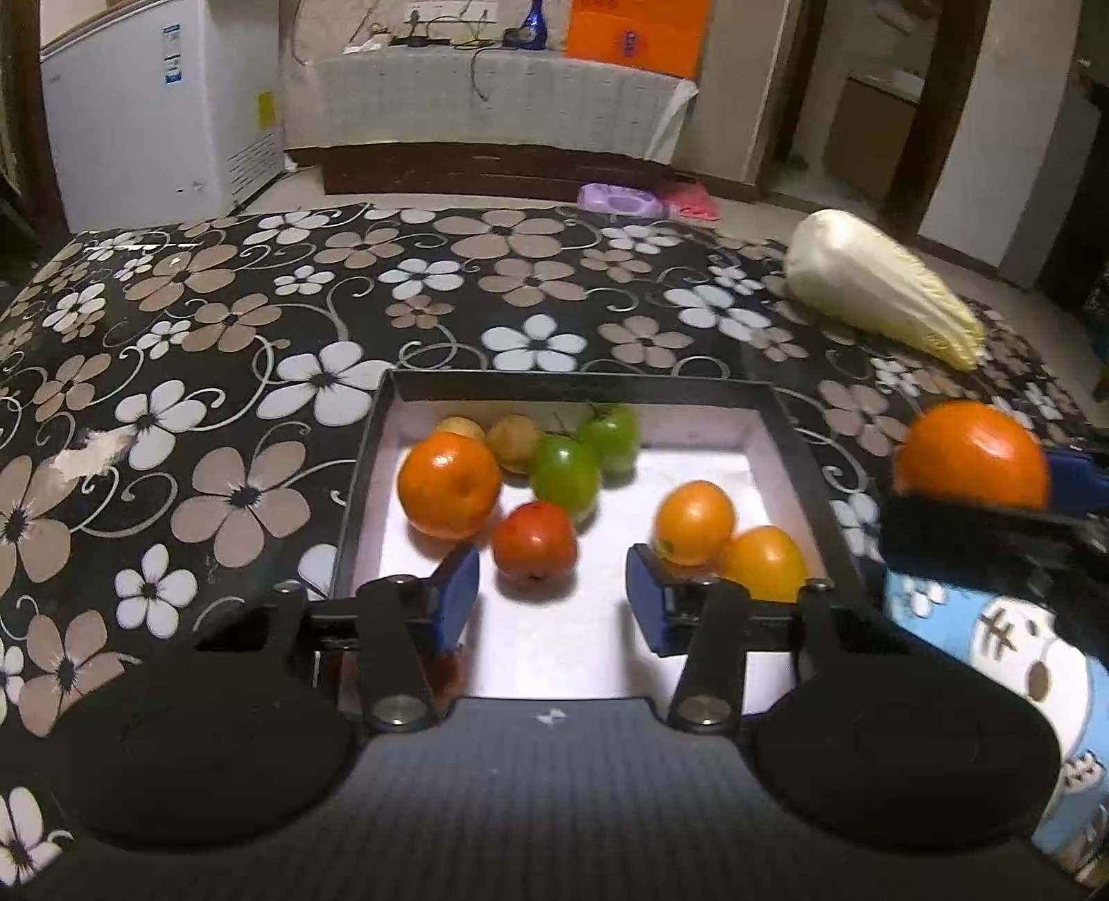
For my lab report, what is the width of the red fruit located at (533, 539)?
About 1.2 in across.
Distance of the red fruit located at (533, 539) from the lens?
Close to 6.7 in.
